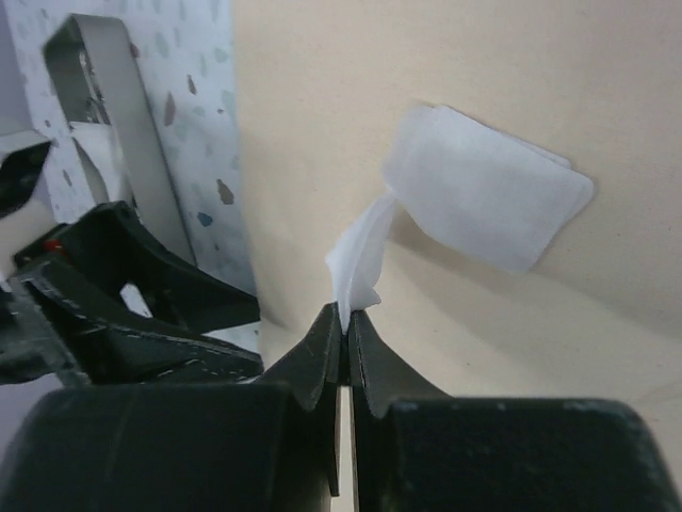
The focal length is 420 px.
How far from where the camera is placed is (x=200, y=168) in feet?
0.95

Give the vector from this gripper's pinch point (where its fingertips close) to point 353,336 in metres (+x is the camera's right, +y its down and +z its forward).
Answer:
(0.002, 0.001, -0.040)

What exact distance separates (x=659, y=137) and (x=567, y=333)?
0.251ft

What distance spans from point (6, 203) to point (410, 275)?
199 mm

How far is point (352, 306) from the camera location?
135 mm

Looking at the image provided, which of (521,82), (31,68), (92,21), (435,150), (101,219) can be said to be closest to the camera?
(521,82)

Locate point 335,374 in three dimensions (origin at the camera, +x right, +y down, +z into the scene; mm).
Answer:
(-3, 22, 84)

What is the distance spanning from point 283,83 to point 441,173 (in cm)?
9.8

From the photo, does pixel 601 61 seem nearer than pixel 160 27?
Yes

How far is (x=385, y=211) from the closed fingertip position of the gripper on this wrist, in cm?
4.4

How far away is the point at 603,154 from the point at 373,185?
96mm

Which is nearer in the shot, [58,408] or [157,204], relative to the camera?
[58,408]

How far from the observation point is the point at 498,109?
0.500 ft

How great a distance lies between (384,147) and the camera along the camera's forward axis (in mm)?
189

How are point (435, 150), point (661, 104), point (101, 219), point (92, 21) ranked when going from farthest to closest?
point (92, 21) > point (101, 219) > point (435, 150) > point (661, 104)

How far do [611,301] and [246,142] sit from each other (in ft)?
0.66

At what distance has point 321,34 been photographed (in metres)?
0.19

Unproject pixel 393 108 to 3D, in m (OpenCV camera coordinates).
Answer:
(0.019, -0.066, 0.179)

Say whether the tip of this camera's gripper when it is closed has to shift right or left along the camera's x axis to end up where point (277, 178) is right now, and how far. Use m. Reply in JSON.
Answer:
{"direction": "left", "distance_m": 0.040}

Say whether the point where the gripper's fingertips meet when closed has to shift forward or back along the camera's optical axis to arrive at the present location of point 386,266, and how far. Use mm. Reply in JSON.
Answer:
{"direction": "forward", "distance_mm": 62}

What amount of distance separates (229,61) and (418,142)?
5.12 inches

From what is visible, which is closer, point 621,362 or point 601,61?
point 601,61

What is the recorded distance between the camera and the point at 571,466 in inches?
1.18

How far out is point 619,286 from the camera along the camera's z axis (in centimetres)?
14.6

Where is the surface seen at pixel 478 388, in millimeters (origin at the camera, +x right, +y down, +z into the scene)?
(62, 60, 200)

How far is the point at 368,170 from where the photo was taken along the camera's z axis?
198 millimetres

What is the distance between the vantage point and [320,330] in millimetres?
113
